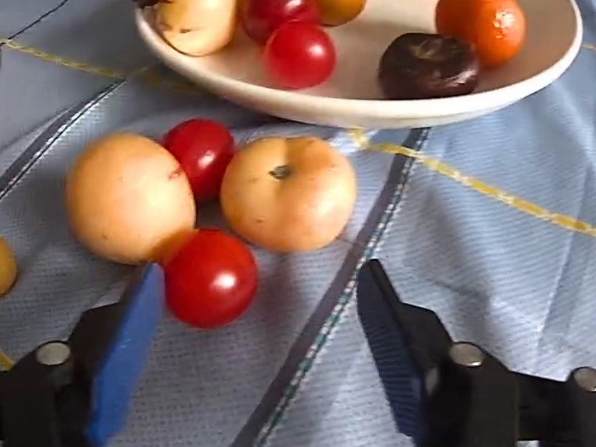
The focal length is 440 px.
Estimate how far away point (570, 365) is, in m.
0.105
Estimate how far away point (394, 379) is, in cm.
8.1
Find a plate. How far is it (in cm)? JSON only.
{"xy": [322, 108], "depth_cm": 15.0}
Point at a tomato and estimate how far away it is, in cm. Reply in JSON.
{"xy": [211, 275], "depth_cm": 12.1}
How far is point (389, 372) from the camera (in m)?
0.085
